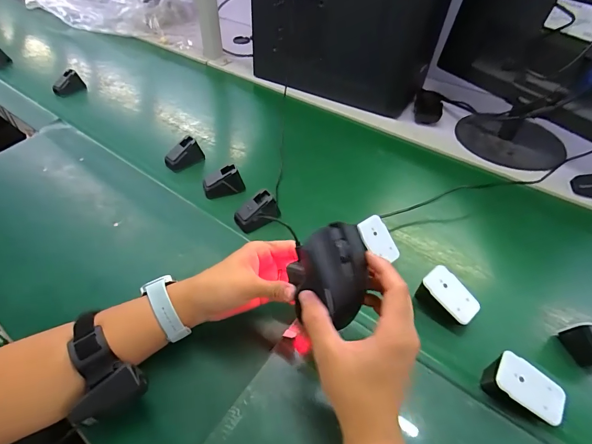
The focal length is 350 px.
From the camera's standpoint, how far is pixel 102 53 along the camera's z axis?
3.540ft

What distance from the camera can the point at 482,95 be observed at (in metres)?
0.835

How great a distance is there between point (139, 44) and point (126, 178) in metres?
0.679

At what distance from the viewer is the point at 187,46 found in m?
1.012

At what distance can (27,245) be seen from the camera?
20.00 inches

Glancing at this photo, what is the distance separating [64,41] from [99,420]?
4.150 ft

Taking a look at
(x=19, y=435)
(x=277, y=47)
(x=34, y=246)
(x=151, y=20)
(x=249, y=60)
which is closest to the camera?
(x=19, y=435)

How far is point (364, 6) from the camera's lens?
2.214ft

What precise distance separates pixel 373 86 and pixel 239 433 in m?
0.700

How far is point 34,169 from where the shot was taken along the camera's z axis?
2.009 ft

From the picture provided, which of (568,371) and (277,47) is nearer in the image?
(568,371)

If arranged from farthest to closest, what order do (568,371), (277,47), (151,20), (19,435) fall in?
(151,20), (277,47), (568,371), (19,435)

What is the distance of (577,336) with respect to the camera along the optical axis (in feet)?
1.368

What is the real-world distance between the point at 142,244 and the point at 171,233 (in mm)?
47

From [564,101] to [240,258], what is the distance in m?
0.607

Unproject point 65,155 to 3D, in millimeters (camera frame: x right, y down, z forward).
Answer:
(-446, -127, 640)

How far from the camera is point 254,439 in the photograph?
0.342 m

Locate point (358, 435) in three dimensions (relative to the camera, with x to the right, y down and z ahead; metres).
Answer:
(0.048, 0.169, 0.276)

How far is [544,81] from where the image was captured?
62.6cm

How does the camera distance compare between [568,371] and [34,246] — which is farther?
[34,246]

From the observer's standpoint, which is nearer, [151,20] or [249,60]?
[249,60]

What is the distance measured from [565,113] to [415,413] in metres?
0.565

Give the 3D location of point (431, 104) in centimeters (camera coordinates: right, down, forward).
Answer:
(29.0, -25.3, 78.0)
